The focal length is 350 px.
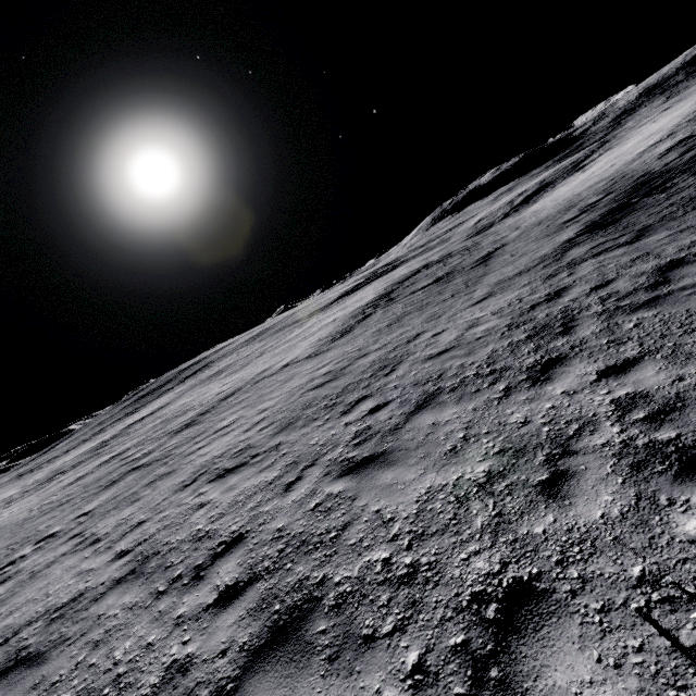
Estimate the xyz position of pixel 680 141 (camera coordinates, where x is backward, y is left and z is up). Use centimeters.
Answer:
(-1667, -1592, 987)

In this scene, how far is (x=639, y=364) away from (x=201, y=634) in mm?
6352

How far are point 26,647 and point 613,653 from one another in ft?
25.9

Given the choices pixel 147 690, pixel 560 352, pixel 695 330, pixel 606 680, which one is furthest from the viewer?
pixel 560 352

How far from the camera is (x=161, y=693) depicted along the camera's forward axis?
3447 millimetres

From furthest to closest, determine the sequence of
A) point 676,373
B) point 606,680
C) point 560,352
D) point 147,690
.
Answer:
point 560,352 > point 676,373 > point 147,690 > point 606,680

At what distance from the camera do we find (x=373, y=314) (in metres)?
19.4

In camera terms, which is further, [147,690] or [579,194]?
[579,194]

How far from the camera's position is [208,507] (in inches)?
272

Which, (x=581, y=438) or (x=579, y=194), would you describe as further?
(x=579, y=194)

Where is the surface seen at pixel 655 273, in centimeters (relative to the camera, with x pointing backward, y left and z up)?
(-718, -634, 154)

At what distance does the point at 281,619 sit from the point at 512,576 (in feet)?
7.70

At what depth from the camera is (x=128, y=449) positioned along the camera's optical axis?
19859 mm

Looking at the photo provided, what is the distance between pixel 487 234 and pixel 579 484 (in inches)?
1076

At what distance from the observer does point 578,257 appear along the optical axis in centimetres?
1098

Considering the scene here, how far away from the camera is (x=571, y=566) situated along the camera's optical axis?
108 inches

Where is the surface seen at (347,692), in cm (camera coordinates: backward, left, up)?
(-268, 0, -265)

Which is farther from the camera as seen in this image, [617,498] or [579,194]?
[579,194]

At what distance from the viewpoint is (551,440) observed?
13.5 feet

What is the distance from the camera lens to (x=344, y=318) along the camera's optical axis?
935 inches

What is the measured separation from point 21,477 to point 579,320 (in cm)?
5953

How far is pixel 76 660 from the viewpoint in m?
4.52

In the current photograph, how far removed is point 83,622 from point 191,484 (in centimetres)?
345
